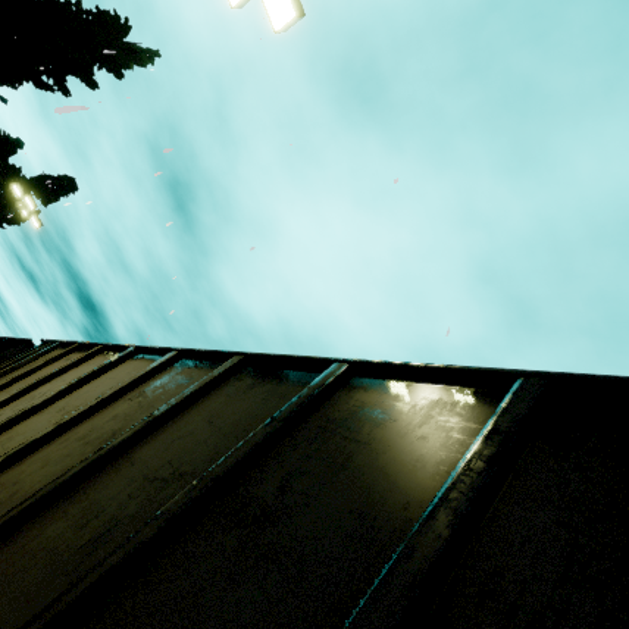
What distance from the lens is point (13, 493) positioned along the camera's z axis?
3.21 metres

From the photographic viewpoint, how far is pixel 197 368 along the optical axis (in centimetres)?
408

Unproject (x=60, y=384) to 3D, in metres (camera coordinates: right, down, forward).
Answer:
(-2.86, 0.78, 5.55)

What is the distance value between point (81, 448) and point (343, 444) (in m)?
2.19

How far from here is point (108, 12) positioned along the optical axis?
18.3 meters

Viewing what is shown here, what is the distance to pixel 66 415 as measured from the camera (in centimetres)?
433

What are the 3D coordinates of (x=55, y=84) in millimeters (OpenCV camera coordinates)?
(-10148, -9060, 18519)

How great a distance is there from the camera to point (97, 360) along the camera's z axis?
19.5 ft

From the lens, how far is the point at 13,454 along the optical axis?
3.69m

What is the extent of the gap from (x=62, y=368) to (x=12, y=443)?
1895 mm

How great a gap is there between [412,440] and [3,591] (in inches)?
75.9

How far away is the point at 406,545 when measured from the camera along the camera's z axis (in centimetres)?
143

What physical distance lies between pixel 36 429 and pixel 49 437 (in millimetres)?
596

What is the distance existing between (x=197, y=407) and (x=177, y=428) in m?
0.22

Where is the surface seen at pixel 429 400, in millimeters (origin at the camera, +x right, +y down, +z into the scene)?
(549, 402, 2213)

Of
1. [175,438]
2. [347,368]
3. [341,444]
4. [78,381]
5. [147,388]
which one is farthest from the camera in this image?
[78,381]

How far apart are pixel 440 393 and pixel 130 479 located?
177cm

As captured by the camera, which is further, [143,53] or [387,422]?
[143,53]

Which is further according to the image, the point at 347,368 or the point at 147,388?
the point at 147,388

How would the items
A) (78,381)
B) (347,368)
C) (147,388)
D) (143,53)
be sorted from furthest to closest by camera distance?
1. (143,53)
2. (78,381)
3. (147,388)
4. (347,368)

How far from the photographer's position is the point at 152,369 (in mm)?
4341

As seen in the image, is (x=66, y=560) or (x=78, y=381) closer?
(x=66, y=560)

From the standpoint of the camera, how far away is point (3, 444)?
14.0 ft
